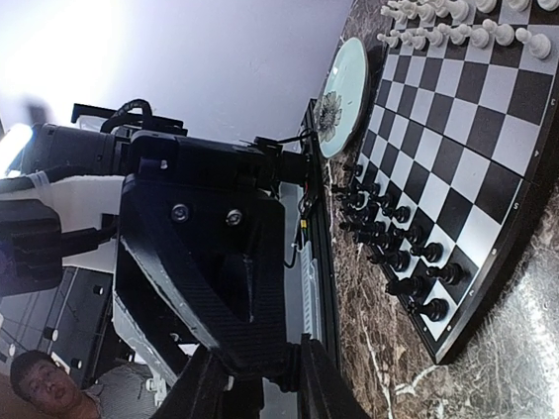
the board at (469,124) above/below tool axis (wrist cam):
Up: 33 millimetres.
the white chessmen at (539,45) from fingertips, gripper axes:
Right: 162 millimetres, up: 99 millimetres, forward: 98 millimetres.
tool tip to the board along axis:
151 millimetres.
gripper lateral delta to the black pawn at (451,272):
Right: 131 millimetres.
Euclidean distance to the black chessmen at (431,253) from fingertips:
185 millimetres.
the board horizontal side vs hand:
Right.
